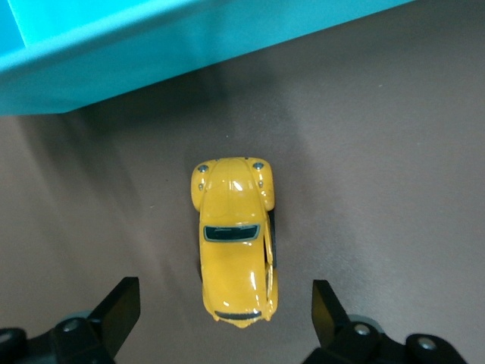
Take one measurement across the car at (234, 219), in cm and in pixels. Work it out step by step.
Actual size ≈ 10.3 cm
Edges: (230, 158), (242, 327)
Size in pixels = √((242 − 230)² + (327 − 158)²) = 169 px
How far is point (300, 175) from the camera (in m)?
0.178
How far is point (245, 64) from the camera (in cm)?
16.8
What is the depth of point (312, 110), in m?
0.170
